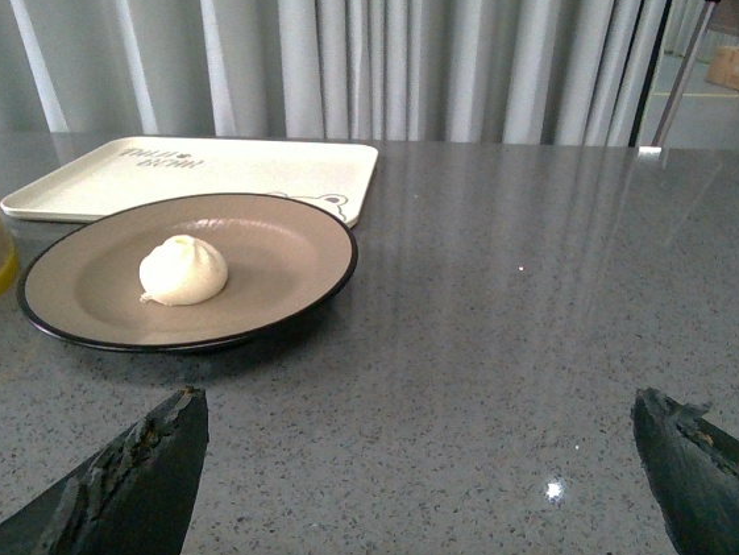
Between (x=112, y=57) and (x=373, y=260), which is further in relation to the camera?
(x=112, y=57)

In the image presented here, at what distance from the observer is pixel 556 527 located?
0.237 meters

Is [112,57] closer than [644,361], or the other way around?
[644,361]

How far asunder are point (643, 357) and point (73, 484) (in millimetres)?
357

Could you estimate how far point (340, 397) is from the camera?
31.2 cm

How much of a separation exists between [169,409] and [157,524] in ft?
0.058

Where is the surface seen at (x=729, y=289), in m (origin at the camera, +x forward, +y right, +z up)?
(0.424, 0.292, -0.010)

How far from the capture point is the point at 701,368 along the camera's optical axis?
0.338m

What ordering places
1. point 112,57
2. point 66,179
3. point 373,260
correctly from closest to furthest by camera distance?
point 373,260, point 66,179, point 112,57

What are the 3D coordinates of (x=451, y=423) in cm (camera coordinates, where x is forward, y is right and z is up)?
(29.4, 4.6, -8.2)

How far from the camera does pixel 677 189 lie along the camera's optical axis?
629mm

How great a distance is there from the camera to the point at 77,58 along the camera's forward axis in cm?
79.2

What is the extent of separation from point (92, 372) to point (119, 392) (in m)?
0.031

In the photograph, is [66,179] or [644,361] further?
[66,179]

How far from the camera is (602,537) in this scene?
0.234m

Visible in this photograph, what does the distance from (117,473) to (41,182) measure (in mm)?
640

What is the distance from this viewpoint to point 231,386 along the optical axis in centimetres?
32.0

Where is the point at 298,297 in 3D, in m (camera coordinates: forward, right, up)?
(0.338, -0.046, -0.013)

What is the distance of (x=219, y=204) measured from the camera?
457 mm

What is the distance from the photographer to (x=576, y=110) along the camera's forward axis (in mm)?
771

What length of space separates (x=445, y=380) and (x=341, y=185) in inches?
13.89

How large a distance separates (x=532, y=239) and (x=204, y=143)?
495mm

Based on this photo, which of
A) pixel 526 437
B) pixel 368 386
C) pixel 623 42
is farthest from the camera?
pixel 623 42
